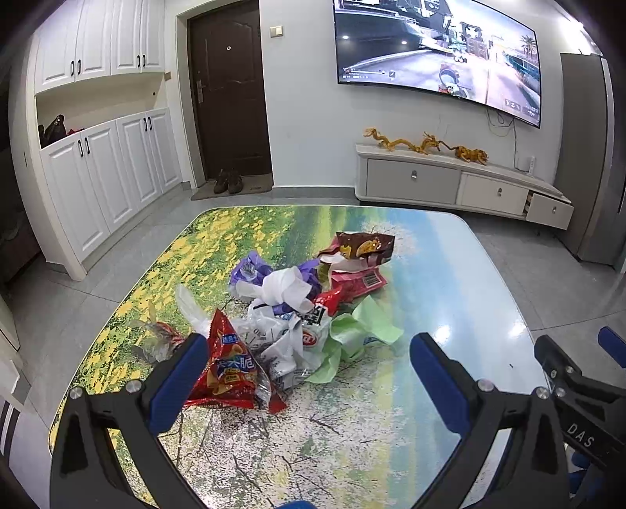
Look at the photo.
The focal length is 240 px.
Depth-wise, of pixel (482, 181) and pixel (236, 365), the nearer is pixel (236, 365).
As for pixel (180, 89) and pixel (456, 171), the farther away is pixel (180, 89).
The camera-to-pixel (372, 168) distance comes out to 1.25 m.
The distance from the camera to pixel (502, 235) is 1.26 m.
